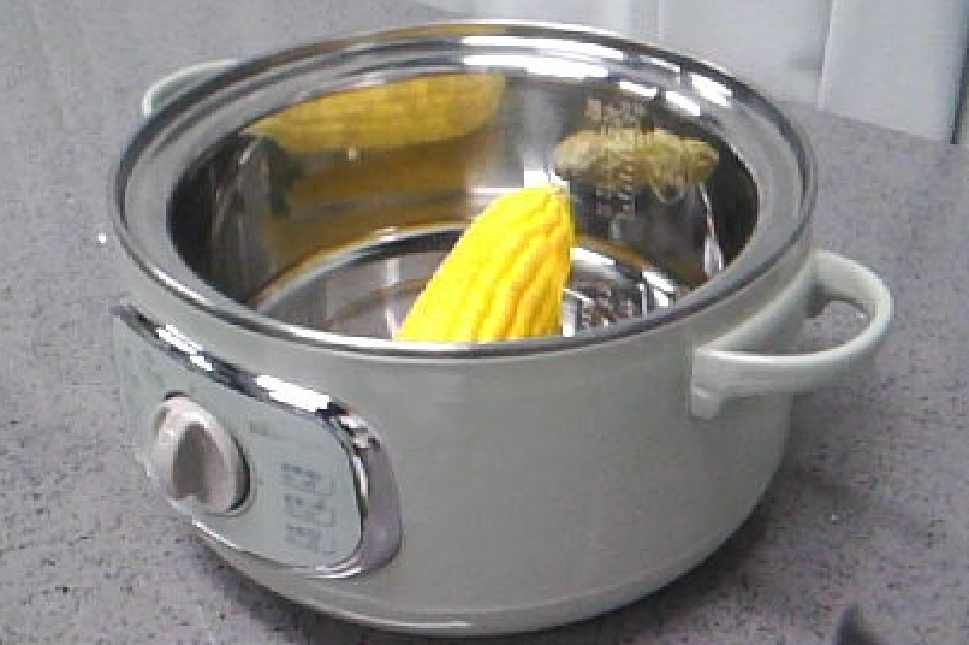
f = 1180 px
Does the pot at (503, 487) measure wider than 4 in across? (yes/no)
Yes.
